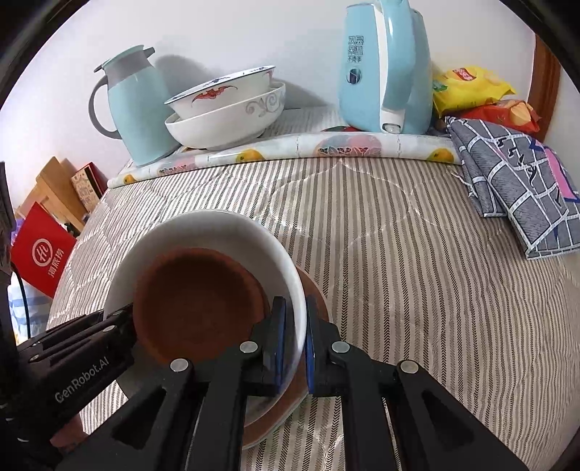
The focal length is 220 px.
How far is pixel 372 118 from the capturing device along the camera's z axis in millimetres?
246

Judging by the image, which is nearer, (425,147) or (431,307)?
(431,307)

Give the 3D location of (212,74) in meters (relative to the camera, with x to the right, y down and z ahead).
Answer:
(-0.159, -0.338, 0.317)

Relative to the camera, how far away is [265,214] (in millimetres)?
222

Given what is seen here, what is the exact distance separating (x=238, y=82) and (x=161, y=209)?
19.5 cm

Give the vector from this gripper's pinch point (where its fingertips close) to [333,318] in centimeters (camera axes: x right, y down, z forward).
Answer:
(2.7, 1.6, 2.7)

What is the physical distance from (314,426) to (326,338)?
3.44 inches

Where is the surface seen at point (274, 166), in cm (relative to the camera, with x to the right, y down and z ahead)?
(-2.5, -10.1, 26.6)

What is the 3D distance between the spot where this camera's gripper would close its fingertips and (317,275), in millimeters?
53

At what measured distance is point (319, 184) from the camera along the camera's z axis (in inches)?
9.22

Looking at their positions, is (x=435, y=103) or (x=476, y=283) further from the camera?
(x=435, y=103)

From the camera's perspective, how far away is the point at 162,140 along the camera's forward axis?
1.059 feet

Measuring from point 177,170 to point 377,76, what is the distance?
302 mm

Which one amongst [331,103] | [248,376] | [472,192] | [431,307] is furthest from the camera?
[331,103]

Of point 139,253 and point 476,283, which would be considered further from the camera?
point 476,283

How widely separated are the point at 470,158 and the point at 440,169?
0.05 meters

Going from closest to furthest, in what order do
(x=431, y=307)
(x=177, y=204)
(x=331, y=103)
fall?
(x=431, y=307) → (x=177, y=204) → (x=331, y=103)

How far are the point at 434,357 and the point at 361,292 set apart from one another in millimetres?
78

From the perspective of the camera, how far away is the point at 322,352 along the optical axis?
78 millimetres

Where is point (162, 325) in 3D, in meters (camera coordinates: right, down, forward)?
(-0.075, 0.044, 0.104)

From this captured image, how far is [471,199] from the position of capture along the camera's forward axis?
194 mm

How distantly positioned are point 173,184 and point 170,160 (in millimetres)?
48

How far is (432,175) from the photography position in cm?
22.3

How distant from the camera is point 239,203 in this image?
237mm

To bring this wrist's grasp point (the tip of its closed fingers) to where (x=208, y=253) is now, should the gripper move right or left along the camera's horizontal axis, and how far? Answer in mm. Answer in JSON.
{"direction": "left", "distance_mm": 50}

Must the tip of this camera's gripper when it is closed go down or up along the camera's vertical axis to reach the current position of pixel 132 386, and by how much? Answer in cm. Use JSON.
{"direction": "down", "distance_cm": 4.1}

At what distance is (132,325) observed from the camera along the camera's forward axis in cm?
9.1
